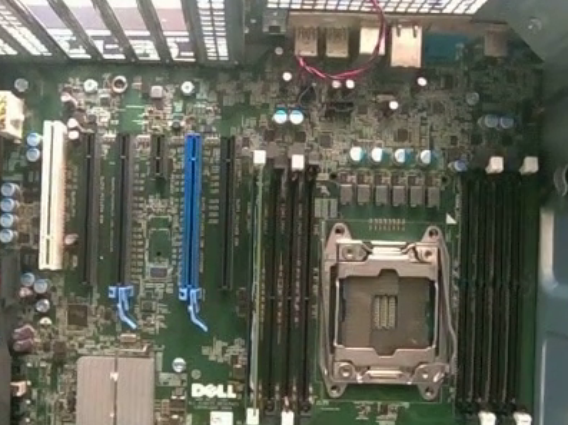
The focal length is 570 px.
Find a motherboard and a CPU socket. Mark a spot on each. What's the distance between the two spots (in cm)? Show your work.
Motherboard: pixel (246, 285), depth ≈ 33.8 cm
CPU socket: pixel (387, 319), depth ≈ 33.6 cm
Difference across the image ≈ 8.6 cm
Depth difference = 33.8 − 33.6 = 0.2 cm
Distance = √(difference across the image² + depth difference²) = √(8.6² + 0.2²) = 8.6 cm
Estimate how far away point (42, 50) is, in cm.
32.2
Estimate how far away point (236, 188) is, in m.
0.34
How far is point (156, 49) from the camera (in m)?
0.32
